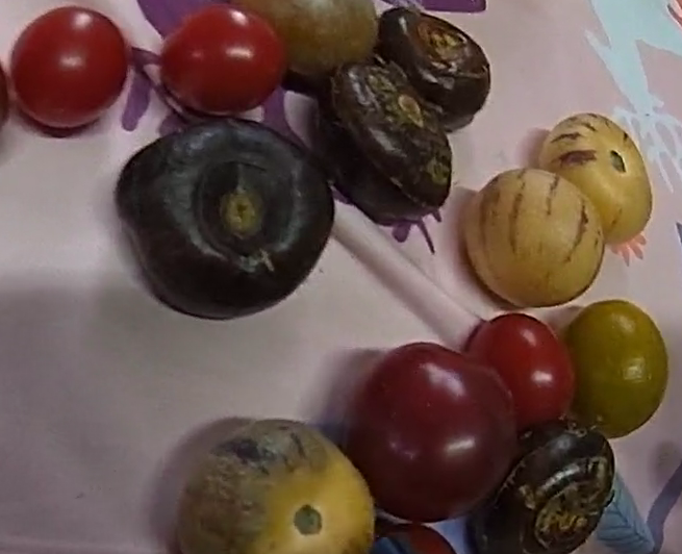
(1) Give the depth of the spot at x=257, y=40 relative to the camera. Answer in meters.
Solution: The depth is 0.148 meters.
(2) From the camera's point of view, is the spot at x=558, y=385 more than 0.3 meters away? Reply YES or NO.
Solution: NO
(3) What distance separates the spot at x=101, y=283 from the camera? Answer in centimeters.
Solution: Estimated at 13.6 centimeters.
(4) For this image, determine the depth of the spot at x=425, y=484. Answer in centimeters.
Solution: Depth: 12.8 centimeters.
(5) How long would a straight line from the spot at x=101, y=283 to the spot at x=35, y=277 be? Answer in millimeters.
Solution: 15 millimeters
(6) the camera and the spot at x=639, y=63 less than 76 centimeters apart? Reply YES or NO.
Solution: YES
